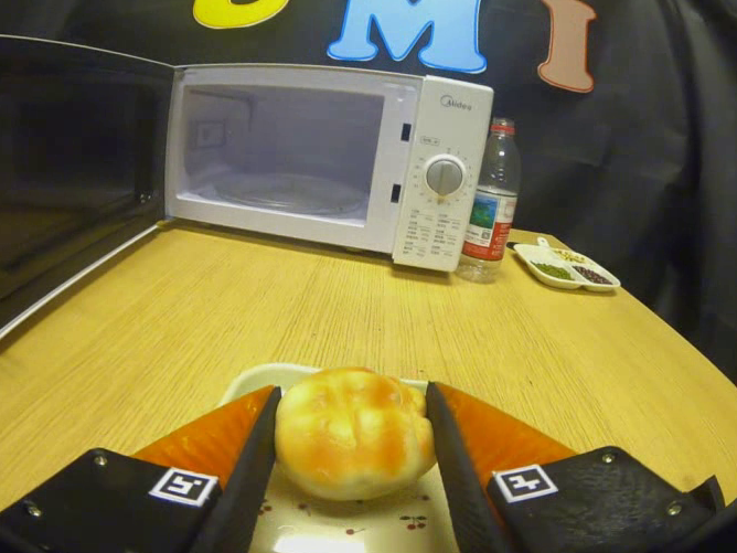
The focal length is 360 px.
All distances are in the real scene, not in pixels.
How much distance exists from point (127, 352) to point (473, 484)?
250 mm

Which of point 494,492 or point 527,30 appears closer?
point 494,492

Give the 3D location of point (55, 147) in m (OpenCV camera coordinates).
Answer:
(-0.283, -0.126, 0.213)

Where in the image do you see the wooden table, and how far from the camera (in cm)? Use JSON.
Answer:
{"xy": [170, 322], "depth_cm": 26.7}

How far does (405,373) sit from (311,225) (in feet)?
0.836

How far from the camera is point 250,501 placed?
3.20 inches

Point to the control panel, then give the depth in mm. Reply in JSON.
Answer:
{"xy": [444, 179], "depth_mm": 354}

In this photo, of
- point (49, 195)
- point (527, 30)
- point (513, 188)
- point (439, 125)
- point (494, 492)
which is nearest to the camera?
point (494, 492)

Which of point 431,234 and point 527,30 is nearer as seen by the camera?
point 431,234

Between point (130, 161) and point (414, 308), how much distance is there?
1.250 feet

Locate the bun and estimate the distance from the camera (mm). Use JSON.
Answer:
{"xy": [355, 433], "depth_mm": 113}

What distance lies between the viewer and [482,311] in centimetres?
36.2

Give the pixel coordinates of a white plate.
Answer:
(346, 532)

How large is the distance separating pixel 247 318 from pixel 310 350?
69 mm

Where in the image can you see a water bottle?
[492,201]

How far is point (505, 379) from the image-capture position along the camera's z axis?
0.860 feet

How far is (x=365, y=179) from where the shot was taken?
412 mm

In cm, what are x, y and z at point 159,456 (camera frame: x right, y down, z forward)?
(-6.0, 6.3, 8.1)

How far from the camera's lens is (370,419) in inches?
4.62

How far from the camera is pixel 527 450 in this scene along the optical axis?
89 mm

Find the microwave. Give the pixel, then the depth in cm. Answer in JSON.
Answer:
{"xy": [324, 162], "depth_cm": 42.0}

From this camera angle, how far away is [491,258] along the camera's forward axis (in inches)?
16.55

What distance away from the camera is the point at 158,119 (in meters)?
0.362
